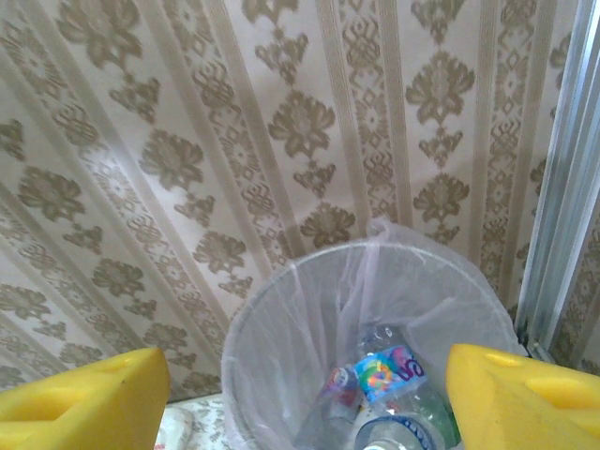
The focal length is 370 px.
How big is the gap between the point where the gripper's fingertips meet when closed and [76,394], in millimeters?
51

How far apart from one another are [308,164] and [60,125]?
0.248 metres

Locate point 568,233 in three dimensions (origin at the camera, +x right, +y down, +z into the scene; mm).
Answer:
(330, 11, 448)

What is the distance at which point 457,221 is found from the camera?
0.470 m

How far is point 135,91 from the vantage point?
13.28 inches

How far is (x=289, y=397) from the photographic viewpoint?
43.8cm

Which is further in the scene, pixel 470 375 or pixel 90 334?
pixel 90 334

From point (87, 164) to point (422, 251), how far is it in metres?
0.369

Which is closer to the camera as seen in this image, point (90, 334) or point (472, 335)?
point (472, 335)

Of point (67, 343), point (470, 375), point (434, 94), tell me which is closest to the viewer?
point (470, 375)

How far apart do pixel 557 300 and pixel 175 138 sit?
0.556 m

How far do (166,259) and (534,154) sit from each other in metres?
0.461

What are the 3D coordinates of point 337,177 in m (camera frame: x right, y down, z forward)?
(0.039, -0.053, 0.414)

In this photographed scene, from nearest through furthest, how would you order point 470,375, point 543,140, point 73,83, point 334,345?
point 470,375, point 73,83, point 543,140, point 334,345

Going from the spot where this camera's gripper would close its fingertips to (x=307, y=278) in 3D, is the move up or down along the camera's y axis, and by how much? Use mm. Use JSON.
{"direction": "down", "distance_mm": 30}

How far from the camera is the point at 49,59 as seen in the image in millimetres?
314

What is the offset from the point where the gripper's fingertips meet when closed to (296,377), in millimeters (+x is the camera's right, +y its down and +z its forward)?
(-9, 155, 363)

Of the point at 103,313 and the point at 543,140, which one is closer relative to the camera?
the point at 543,140

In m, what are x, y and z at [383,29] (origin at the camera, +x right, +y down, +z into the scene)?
(0.072, -0.174, 0.324)

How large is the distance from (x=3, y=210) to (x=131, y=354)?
1.416 ft

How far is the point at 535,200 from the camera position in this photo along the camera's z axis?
1.507 ft

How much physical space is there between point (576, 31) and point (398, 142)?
0.609ft

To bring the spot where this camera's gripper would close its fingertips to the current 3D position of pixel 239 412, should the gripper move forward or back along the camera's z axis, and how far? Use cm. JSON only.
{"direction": "forward", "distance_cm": 21.6}

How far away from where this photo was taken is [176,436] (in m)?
0.550

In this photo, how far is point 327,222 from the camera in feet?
1.485

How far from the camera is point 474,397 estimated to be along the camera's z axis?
8.0 cm

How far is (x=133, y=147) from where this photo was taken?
371mm
